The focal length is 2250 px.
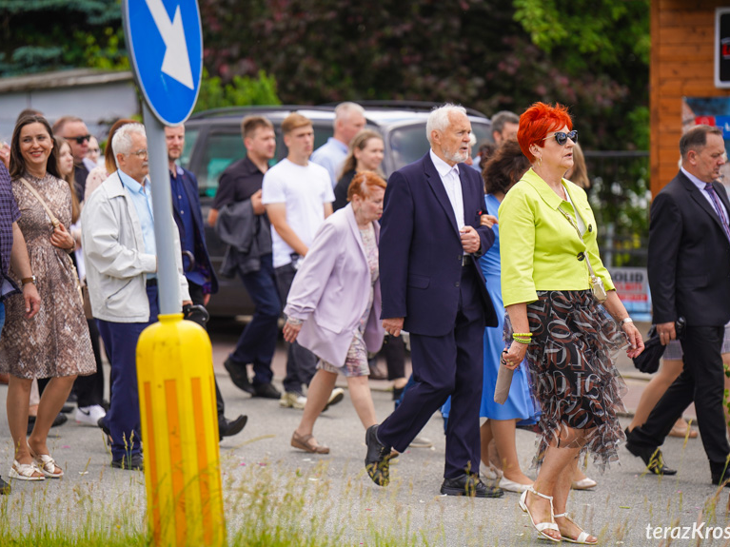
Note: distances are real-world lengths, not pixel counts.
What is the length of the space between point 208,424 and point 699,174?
5.75 m

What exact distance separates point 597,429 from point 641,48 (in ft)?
96.0

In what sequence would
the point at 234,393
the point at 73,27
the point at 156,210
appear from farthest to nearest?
the point at 73,27, the point at 234,393, the point at 156,210

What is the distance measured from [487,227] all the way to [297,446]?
8.63 ft

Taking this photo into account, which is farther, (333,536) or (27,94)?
(27,94)

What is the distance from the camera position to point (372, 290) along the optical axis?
15266 millimetres

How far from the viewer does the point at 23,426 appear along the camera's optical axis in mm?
13180

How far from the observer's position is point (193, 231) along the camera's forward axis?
1554 cm

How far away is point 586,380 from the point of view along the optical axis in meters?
10.3

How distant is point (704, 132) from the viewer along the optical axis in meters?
13.5

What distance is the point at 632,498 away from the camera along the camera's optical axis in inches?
493

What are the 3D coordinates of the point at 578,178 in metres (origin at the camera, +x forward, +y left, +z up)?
(15.03, -1.42, 0.64)

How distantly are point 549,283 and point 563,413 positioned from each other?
0.60m

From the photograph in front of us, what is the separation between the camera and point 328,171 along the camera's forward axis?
66.4 feet

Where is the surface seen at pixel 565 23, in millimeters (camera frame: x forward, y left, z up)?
(37767, -3373, 4204)

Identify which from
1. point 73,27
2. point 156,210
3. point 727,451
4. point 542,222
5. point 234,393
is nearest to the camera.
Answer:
point 156,210

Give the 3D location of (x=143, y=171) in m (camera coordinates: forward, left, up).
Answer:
(13.72, 1.35, 0.62)

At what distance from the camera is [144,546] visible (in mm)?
8746

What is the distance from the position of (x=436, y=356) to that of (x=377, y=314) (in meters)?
2.90

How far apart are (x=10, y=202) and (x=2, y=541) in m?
3.42

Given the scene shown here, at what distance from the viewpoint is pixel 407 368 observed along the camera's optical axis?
21.8 meters

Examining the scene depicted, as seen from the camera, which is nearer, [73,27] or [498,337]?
[498,337]

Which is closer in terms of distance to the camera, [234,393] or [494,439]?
[494,439]
